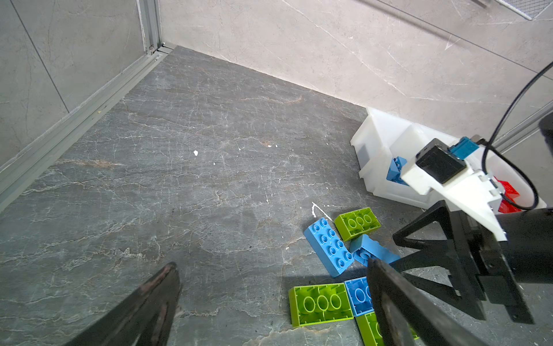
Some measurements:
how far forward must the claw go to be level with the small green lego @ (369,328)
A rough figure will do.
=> Around 0.05 m to go.
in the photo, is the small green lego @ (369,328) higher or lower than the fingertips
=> In the photo, the small green lego @ (369,328) appears lower than the fingertips.
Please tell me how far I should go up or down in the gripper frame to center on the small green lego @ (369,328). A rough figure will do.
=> That's 0.15 m down, gripper frame.
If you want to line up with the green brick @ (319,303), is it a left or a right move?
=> The green brick @ (319,303)? right.
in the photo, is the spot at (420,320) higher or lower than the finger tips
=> The spot at (420,320) is lower in the photo.
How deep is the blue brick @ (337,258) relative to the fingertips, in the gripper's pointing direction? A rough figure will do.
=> Still 0.11 m.
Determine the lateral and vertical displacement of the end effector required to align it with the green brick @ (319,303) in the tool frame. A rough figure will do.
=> Move 0.05 m right and 0.14 m down.
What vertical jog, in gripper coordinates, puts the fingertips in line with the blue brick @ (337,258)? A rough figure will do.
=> The gripper should go 0.12 m down.
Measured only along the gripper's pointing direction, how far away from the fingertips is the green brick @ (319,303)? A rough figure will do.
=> 0.06 m in the pointing direction.
